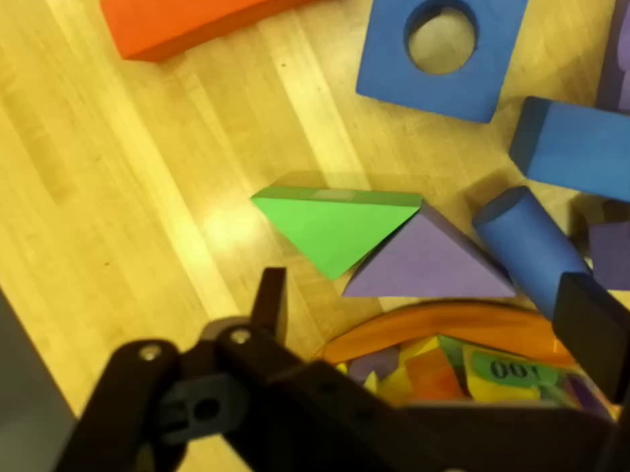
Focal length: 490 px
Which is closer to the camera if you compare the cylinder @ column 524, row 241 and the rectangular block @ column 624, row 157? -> rectangular block
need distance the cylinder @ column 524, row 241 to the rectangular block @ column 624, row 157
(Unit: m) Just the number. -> 0.062
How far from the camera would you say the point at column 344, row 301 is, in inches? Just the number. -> 13.7
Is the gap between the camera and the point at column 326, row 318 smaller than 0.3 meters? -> No.
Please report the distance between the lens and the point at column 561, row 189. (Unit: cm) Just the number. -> 28.7
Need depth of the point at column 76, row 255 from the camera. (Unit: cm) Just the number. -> 39.7
